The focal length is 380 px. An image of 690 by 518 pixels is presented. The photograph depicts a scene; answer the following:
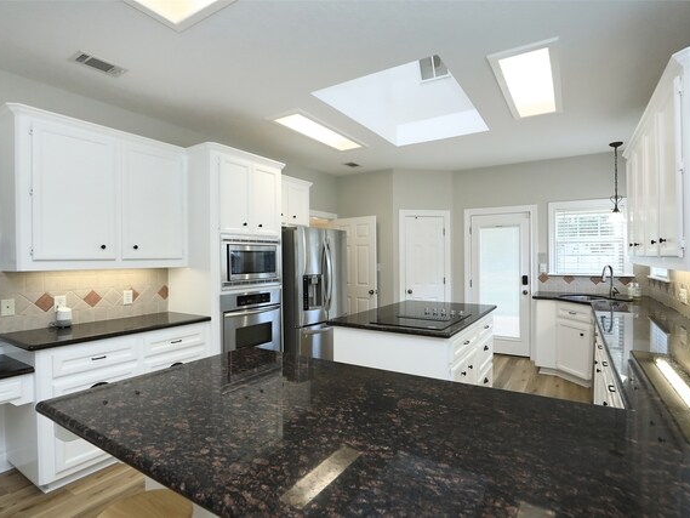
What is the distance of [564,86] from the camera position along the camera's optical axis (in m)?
2.78

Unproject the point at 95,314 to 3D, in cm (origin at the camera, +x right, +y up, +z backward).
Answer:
(-193, -43, -301)

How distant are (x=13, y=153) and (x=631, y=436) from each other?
326 cm

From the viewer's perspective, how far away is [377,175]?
214 inches

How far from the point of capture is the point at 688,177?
1615mm

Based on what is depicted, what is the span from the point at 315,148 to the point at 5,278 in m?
2.92

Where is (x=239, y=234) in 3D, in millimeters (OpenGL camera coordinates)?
(-920, 212, -3363)

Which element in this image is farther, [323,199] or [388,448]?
[323,199]

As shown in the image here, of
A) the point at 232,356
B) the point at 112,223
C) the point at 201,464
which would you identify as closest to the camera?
the point at 201,464

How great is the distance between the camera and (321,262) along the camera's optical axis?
420 centimetres

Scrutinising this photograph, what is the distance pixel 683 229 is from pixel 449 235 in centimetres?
383

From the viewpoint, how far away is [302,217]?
14.7 ft

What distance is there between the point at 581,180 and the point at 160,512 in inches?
207

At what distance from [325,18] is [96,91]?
1.95 m

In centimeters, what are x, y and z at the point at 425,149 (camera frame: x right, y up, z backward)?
(94, 127, -439)

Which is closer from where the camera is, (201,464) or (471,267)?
(201,464)

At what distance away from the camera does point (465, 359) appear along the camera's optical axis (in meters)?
2.60

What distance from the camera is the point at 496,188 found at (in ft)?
17.1

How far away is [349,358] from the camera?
268 centimetres

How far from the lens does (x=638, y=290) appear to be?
4114 mm

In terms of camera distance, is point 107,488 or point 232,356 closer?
point 232,356

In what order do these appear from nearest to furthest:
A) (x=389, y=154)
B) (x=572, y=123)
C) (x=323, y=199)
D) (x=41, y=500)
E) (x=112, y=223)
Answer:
(x=41, y=500), (x=112, y=223), (x=572, y=123), (x=389, y=154), (x=323, y=199)

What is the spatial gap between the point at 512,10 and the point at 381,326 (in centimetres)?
193
